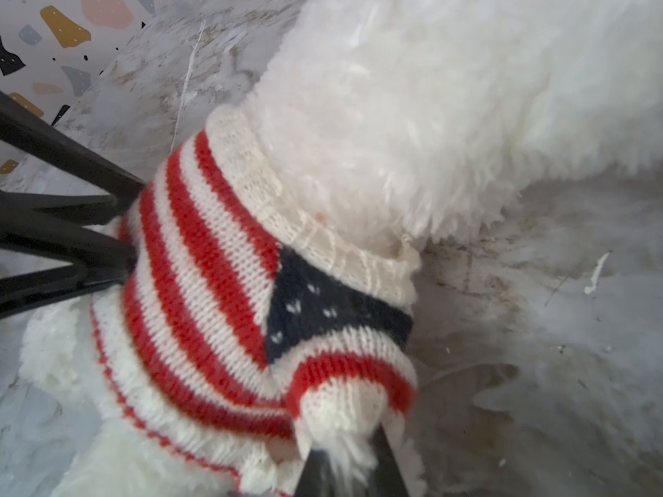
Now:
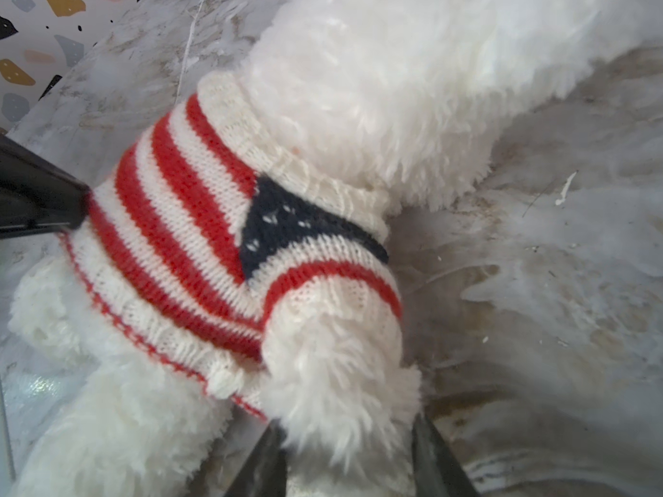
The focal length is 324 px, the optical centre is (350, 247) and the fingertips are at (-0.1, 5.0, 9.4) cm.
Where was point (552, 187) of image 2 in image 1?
[580, 270]
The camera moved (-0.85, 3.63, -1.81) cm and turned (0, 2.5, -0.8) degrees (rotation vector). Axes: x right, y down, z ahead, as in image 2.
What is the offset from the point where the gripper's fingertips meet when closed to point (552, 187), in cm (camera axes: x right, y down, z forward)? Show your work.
Match in image 1: (580, 270)
Lens distortion: small
Corrected for the turn = (580, 270) rotated by (0, -2.5, 0.8) degrees = (559, 272)
Parallax in y = 272 - 187 = 85 px
Pixels from centre = 272 - 247 = 25 px
Depth = (focal length * move down - pixels from centre * move ahead) / parallax = (324 * 3.63 - 25 * (-1.81)) / 85 = (1176.12 - (-45.25)) / 85 = 1221.37 / 85 = 14.4 cm
Right of the camera ~ 9.0 cm
Down from the camera ~ -2.5 cm
Offset = (right, down, depth) - fingertips = (9.0, -2.5, 14.4) - (-0.1, 5.0, 9.4) = (9.1, -7.5, 5.0) cm
Between the fingers? no
